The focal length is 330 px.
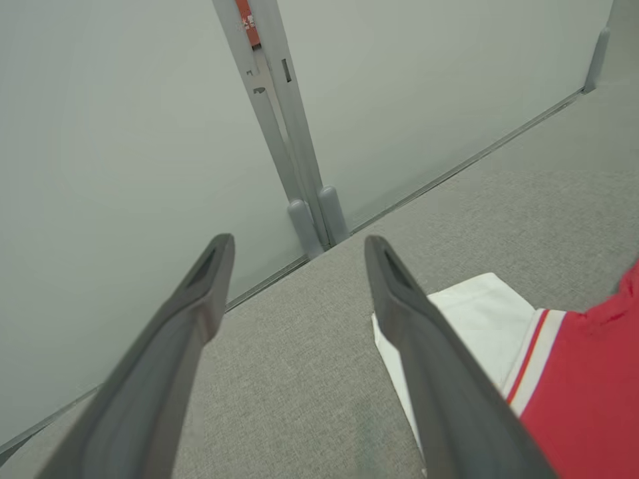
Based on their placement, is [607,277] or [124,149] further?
[124,149]

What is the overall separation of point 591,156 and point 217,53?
50.1cm

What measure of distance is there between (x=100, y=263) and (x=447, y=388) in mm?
600

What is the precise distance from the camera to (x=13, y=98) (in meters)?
0.346

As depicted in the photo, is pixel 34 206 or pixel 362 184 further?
pixel 362 184

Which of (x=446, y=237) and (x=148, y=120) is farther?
(x=148, y=120)

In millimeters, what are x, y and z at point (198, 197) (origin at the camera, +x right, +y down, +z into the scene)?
(-211, -74, 548)

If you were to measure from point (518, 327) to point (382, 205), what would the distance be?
547 mm

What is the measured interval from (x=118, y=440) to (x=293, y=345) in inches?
10.54

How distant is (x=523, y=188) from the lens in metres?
0.394

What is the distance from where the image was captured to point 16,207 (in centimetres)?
40.8

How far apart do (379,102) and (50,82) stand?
0.527 metres

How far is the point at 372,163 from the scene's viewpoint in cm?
70.9

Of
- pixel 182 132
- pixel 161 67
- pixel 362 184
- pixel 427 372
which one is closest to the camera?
pixel 427 372

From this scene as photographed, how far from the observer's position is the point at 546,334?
26.8 cm

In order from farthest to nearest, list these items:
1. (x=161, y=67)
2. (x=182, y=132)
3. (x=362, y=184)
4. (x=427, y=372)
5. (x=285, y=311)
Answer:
(x=362, y=184) > (x=182, y=132) > (x=161, y=67) > (x=285, y=311) > (x=427, y=372)

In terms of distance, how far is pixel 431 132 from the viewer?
751 mm

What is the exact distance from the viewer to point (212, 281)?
0.279 feet

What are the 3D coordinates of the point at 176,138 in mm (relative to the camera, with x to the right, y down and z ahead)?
(-218, -156, 476)

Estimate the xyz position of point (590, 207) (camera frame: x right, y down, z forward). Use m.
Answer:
(0.276, -0.033, 0.349)

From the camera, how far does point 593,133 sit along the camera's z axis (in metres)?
0.442

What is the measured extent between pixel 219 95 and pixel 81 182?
24.1 cm

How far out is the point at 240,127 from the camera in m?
0.521
